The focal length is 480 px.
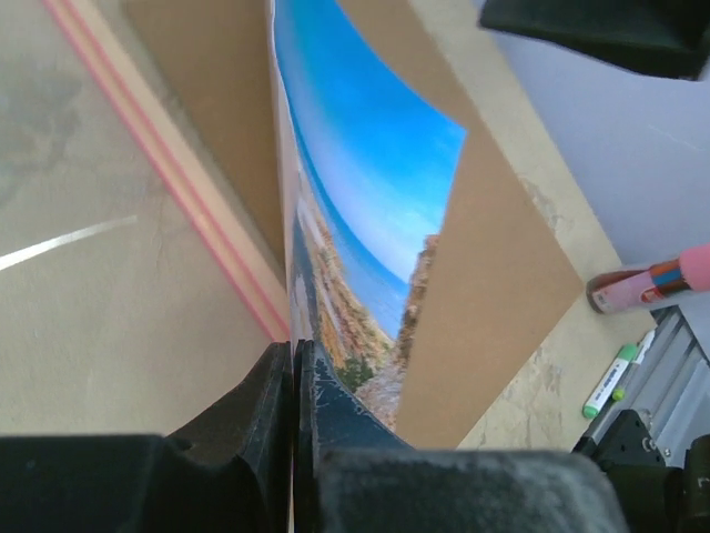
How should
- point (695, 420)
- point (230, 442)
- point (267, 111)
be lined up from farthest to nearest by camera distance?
point (695, 420) → point (267, 111) → point (230, 442)

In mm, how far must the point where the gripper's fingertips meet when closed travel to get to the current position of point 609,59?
162

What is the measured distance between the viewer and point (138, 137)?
300 millimetres

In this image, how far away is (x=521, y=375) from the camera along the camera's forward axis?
43.5 centimetres

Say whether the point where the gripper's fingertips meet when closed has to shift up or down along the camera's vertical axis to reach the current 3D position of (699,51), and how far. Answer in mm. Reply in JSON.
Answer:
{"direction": "up", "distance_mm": 101}

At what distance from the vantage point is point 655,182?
1.894ft

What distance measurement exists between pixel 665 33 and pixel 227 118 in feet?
0.87

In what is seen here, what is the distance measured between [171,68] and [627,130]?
0.51 m

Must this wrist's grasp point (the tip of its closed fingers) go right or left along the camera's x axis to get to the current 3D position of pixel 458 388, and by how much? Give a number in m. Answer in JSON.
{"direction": "right", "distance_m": 0.100}

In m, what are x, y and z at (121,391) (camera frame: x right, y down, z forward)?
(-0.128, 0.068, 0.252)

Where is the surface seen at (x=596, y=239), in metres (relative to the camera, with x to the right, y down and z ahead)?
(0.283, -0.032, 0.579)

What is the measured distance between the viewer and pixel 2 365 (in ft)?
0.74

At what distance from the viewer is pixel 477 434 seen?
0.39 m

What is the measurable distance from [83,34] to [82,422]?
0.24m

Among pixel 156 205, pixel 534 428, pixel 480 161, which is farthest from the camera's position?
pixel 480 161

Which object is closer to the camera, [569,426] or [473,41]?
[569,426]

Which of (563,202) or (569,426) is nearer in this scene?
(569,426)

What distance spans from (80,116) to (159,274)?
0.11 meters

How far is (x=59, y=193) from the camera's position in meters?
0.26

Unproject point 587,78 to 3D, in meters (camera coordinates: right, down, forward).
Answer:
(0.272, -0.221, 0.578)

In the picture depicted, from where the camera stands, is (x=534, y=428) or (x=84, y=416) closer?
(x=84, y=416)

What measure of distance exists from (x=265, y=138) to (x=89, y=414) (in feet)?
0.73

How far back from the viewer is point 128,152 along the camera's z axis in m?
0.29

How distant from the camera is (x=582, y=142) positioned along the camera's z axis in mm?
608

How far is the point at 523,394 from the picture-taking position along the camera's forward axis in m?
0.43

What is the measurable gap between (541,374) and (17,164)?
0.44 m

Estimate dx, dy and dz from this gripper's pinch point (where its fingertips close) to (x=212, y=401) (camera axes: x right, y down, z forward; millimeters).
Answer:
(-67, 54, 130)
